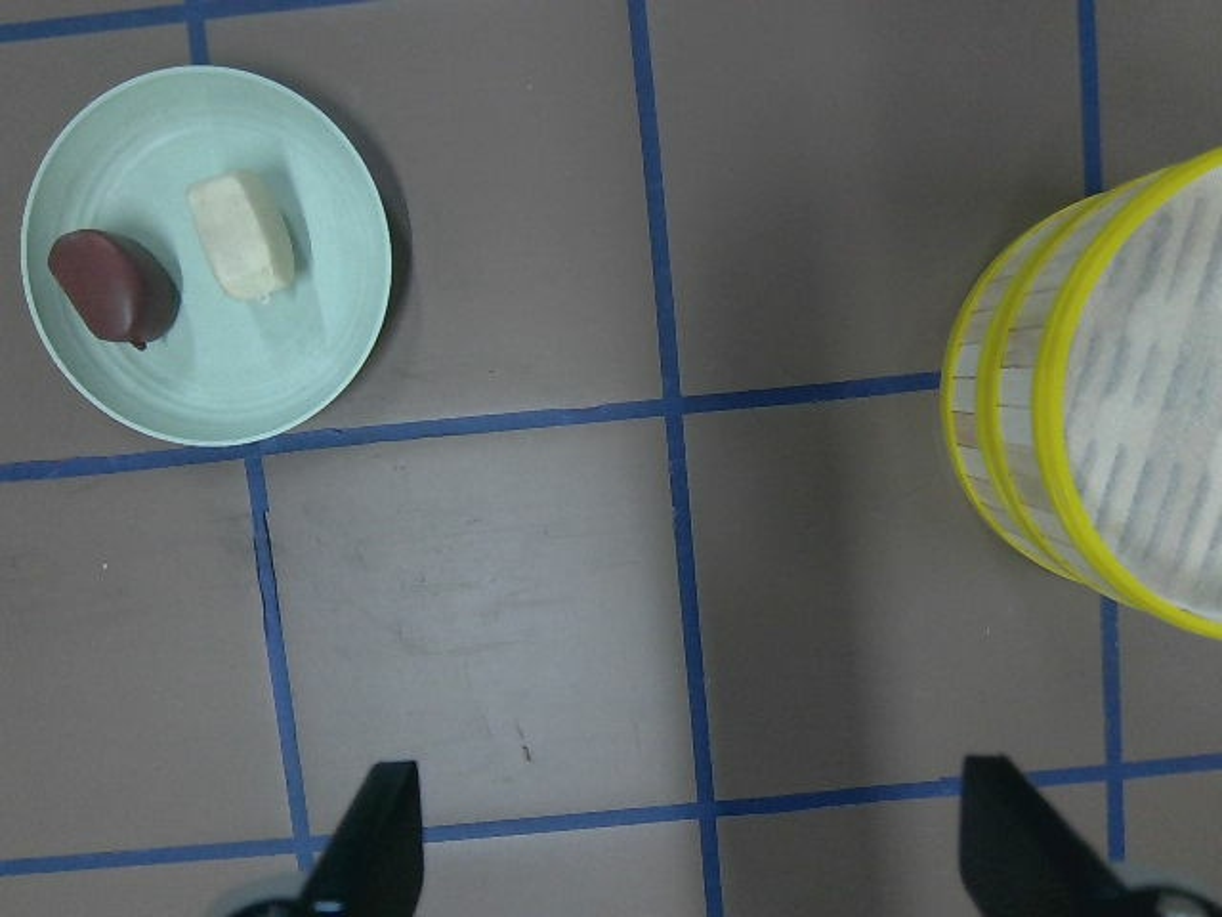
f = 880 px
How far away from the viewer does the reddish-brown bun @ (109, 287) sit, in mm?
~457mm
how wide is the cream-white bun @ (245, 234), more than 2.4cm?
Yep
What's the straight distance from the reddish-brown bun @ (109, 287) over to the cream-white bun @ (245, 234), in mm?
~79mm
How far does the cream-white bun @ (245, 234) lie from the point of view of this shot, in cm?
~45.0cm
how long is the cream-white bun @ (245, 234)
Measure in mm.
~64mm
